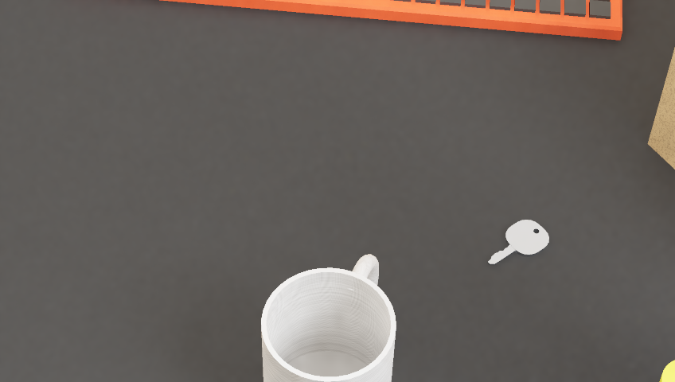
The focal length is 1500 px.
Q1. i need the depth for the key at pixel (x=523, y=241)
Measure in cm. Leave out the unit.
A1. 102.4

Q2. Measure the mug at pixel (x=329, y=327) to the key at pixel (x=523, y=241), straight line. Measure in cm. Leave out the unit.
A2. 16.2

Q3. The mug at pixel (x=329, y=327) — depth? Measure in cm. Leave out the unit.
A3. 94.4

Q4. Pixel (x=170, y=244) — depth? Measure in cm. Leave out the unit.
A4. 102.1

